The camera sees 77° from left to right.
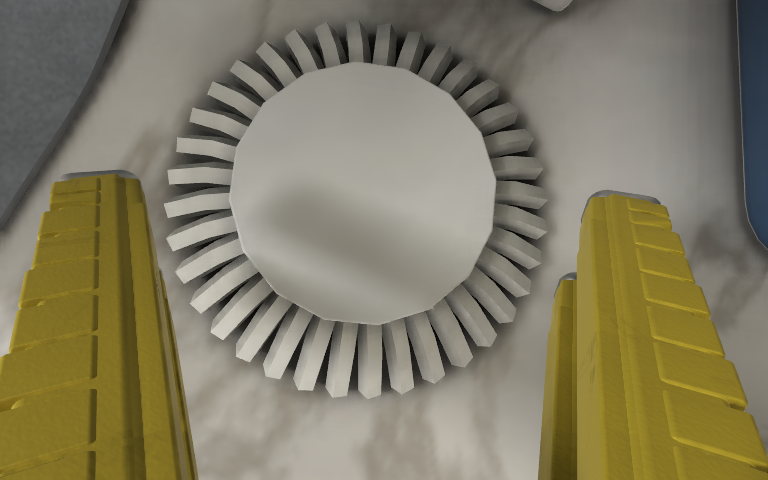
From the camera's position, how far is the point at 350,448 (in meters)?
0.20

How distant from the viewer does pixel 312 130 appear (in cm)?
17.9

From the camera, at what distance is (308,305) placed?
0.17 meters

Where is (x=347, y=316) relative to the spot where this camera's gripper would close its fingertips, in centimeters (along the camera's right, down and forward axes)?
(-0.9, 2.7, 2.6)

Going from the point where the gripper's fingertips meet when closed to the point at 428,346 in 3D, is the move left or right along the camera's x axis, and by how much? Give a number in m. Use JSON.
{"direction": "right", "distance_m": 0.021}

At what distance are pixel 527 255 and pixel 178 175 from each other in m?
0.15

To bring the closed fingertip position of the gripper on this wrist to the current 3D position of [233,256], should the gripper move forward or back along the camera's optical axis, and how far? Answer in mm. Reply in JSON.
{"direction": "forward", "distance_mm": 35}

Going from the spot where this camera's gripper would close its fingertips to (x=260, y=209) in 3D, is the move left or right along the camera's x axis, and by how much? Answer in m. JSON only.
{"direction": "left", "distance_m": 0.040}

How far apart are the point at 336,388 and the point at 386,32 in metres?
0.15

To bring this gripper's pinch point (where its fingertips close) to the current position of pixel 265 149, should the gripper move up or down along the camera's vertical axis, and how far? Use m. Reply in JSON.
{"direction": "up", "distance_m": 0.034}

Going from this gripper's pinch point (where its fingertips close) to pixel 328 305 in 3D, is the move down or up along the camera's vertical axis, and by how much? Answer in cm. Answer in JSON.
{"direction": "down", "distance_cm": 2.3}

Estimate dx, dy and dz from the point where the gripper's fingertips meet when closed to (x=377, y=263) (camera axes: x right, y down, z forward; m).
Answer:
(0.002, 0.008, 0.029)

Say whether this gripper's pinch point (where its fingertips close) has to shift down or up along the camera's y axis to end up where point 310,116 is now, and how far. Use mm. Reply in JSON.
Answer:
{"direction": "up", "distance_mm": 47}

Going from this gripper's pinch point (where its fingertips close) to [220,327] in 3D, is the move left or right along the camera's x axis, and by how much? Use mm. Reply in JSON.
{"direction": "left", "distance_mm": 60}

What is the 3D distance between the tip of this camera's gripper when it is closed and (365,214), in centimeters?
3.3

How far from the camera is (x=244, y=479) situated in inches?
7.71

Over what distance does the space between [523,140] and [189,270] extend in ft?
0.48

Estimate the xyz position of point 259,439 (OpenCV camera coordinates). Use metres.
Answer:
(-0.051, 0.082, 0.198)

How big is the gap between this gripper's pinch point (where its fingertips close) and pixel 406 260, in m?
0.03

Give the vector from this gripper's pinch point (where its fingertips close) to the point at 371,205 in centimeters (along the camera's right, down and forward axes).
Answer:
(0.0, -1.4, 3.1)
